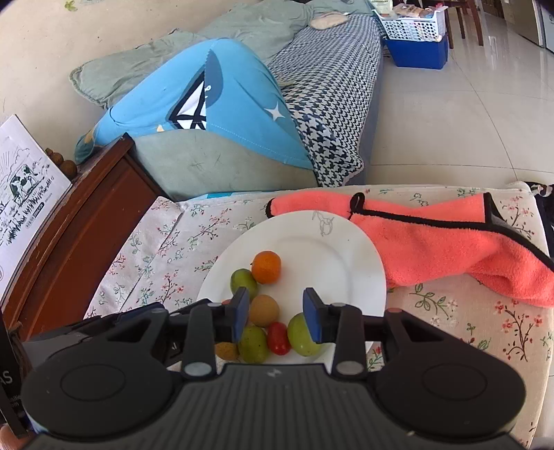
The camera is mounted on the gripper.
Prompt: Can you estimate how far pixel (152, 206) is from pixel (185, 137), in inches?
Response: 6.7

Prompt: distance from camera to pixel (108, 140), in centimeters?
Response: 45.1

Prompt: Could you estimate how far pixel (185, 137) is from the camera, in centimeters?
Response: 37.5

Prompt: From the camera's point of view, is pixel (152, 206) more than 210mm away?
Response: Yes.

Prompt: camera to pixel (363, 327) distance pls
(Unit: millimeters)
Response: 78

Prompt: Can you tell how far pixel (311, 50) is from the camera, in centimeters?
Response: 79.0

